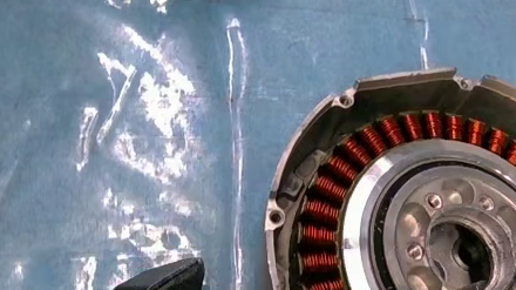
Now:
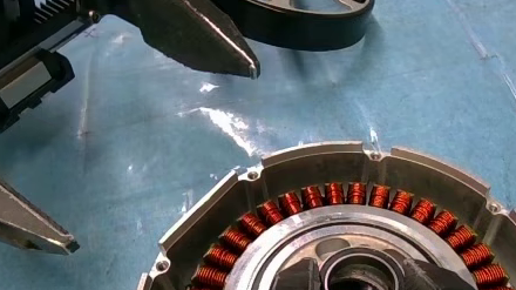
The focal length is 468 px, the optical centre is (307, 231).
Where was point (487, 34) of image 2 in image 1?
out of view
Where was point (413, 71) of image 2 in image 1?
[319, 9]
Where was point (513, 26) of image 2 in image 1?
out of view
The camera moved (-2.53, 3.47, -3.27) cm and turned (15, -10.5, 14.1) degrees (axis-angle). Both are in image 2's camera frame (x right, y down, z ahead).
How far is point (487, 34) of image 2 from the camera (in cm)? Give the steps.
In image 1: out of view, so can't triangulate
Depth ~ 21.4 cm
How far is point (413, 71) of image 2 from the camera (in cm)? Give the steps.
In image 1: (319, 9)
Lens distortion: small
With the camera's turn undone = (319, 9) rotated by (-15, 10.5, -14.1) degrees = (364, 136)
Disparity in y = 136 - 71 = 65 px
Pixels from centre = 136 - 231 = -95 px
Depth = (focal length * move down - pixels from centre * move ahead) / disparity = (468 * 3.47 - (-95) * (-3.27)) / 65 = (1623.96 - 310.65) / 65 = 1313.31 / 65 = 20.2 cm
